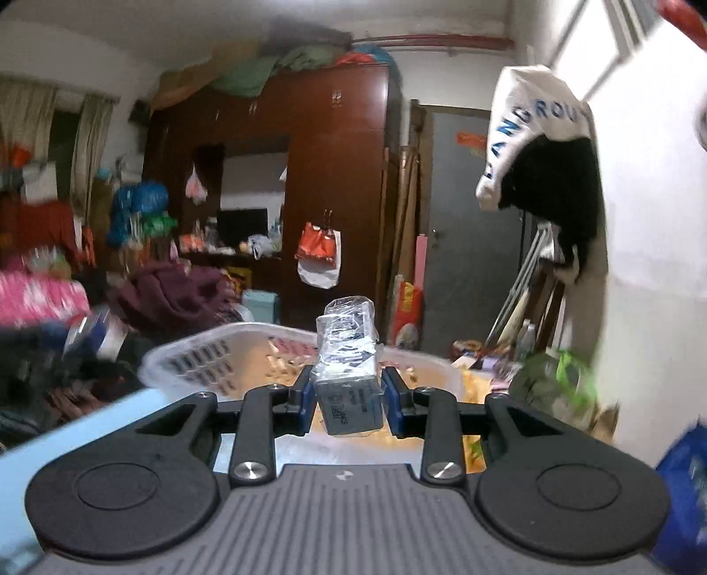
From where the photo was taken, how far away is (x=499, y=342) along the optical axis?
1.60 metres

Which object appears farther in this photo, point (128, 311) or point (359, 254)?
point (359, 254)

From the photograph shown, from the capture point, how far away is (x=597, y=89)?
0.77 metres

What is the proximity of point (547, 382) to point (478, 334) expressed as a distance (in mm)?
1749

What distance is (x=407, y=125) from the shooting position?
255.6 cm

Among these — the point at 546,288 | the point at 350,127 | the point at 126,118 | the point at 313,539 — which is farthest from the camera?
the point at 126,118

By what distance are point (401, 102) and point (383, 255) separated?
140.8 centimetres

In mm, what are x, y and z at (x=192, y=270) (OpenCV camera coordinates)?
(-560, -91, 1073)

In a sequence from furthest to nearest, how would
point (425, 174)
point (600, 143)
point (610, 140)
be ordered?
point (425, 174) > point (600, 143) > point (610, 140)

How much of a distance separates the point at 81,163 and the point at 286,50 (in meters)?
2.45

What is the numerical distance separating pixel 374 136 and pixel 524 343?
1718 millimetres

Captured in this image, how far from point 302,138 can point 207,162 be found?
4.098 ft

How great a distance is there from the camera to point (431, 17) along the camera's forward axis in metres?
2.14

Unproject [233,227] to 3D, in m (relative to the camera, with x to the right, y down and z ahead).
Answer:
(-1.118, -0.651, 2.958)

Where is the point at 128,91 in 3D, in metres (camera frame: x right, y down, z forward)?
(-2.627, -2.412, 2.672)

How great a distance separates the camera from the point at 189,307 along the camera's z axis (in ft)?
3.08

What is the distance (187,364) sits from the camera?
0.32 meters

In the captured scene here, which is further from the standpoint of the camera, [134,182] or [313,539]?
[134,182]

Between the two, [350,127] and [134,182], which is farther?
[134,182]

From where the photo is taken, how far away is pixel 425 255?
252.5 cm

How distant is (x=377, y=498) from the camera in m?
0.05

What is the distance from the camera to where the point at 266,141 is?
256.2 centimetres

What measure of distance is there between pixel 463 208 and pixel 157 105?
131.21 inches
